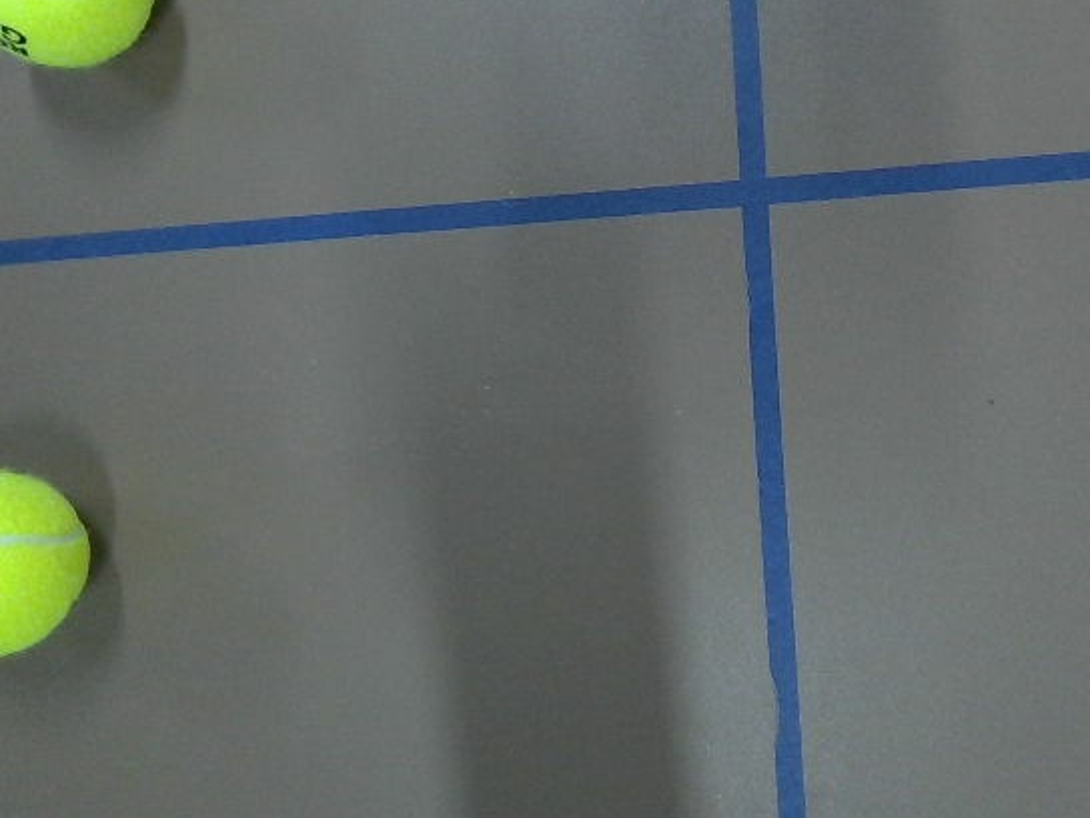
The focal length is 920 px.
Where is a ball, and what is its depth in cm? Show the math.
Pixel: (43, 532)
Edges: (45, 482), (45, 636)
Span in pixels = 636 - 482 = 154 px
Actual span ~ 5.7 cm
Depth = focal length * actual span / span in pixels = 920 * 5.7 / 154 = 34.1 cm
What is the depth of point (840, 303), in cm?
34.8
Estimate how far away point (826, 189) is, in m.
0.349
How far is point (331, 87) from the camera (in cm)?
36.8
